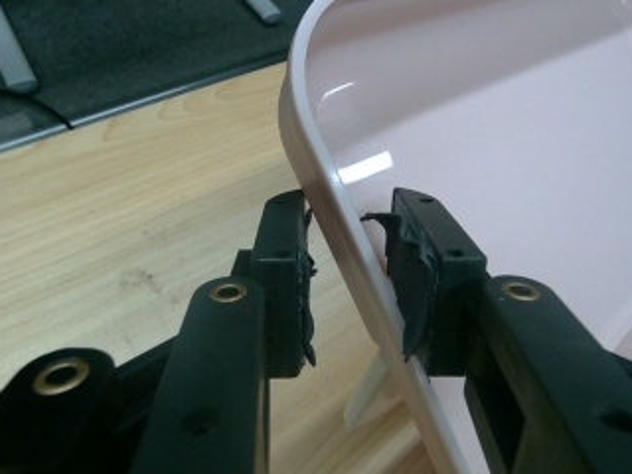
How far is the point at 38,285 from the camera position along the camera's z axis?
0.792 feet

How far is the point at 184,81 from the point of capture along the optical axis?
4.130 feet

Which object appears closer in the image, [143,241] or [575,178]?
[575,178]

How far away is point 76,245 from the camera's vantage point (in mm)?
257

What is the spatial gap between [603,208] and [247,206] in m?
0.204

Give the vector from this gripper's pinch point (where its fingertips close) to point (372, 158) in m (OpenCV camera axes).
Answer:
(0.010, -0.017, 0.014)

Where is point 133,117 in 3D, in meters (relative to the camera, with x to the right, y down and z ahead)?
(-0.134, -0.088, 0.316)

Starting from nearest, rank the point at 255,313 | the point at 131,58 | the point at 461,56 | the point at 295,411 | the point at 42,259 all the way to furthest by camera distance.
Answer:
the point at 255,313 → the point at 461,56 → the point at 295,411 → the point at 42,259 → the point at 131,58

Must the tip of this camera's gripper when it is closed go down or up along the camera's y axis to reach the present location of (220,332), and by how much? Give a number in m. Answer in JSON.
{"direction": "down", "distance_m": 0.019}

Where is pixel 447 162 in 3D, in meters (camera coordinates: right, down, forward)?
(0.040, -0.023, 0.130)

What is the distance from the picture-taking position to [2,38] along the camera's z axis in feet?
3.915

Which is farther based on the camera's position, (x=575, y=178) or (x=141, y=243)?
(x=141, y=243)

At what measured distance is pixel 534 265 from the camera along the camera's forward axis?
138 mm

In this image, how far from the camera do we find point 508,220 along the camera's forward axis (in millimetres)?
137

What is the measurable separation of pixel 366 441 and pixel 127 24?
1.490m

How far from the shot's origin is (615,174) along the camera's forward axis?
15.9cm

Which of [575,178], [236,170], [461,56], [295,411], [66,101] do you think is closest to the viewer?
[461,56]

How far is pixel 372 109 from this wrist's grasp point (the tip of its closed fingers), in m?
0.036

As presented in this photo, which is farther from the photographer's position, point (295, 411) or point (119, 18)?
point (119, 18)

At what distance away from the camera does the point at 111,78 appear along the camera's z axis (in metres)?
1.221

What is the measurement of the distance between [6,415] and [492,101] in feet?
0.475

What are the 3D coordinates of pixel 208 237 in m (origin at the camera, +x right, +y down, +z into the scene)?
(-0.069, 0.001, 0.274)

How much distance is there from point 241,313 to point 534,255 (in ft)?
0.357

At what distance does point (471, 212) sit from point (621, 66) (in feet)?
0.328

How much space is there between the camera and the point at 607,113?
0.530 feet

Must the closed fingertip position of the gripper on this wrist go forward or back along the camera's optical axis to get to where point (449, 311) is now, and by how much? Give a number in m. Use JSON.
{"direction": "back", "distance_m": 0.033}

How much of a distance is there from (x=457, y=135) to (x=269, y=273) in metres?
0.084
